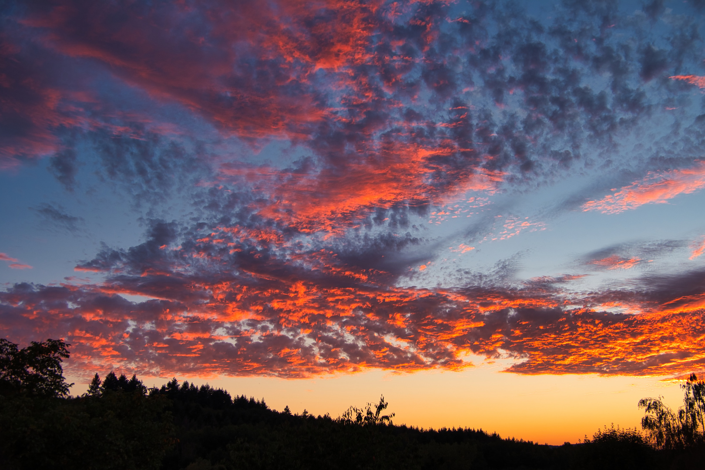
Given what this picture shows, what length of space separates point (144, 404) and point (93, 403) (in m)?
2.85

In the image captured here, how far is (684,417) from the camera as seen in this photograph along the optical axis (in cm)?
4166

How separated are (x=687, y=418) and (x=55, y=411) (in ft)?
159

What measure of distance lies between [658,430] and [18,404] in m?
48.7

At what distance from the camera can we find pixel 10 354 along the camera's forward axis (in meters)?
27.6

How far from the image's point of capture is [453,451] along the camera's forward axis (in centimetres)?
6856

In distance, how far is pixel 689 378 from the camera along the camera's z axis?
43.0 meters

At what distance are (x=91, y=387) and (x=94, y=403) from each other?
480 centimetres

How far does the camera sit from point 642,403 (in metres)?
44.6

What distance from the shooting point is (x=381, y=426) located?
2636cm

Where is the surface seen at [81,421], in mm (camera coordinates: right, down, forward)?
(-12896, 8842, 22172)

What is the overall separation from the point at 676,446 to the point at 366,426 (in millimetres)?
31520

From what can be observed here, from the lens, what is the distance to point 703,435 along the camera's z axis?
3969cm

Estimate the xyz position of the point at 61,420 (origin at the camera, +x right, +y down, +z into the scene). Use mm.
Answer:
(-13301, 8466, 21328)

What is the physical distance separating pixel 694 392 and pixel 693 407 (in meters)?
1.29

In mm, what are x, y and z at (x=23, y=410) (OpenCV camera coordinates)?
(-15384, 8216, 21828)

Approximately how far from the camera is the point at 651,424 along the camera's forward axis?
42.5 metres

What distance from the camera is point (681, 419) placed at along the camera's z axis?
137 ft
